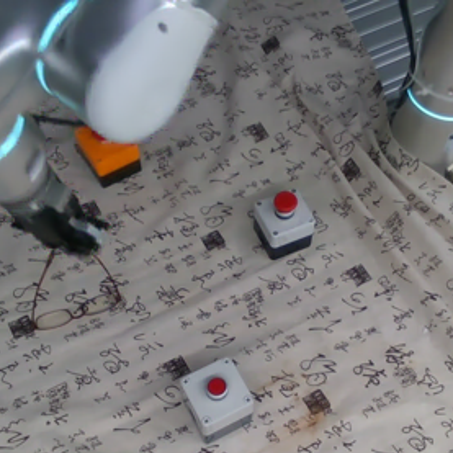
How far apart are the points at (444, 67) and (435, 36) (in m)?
0.042
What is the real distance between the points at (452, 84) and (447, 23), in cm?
8.8
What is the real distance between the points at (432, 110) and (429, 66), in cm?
7.2
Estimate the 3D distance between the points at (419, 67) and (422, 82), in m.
0.021
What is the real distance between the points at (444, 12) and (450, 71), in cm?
7.9
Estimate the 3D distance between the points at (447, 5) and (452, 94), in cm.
12.9
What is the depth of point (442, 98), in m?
1.048
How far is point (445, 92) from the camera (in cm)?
103.6
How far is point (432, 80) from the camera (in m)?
1.034
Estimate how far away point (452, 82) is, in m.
1.018
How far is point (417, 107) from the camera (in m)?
1.089
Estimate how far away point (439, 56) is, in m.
0.998
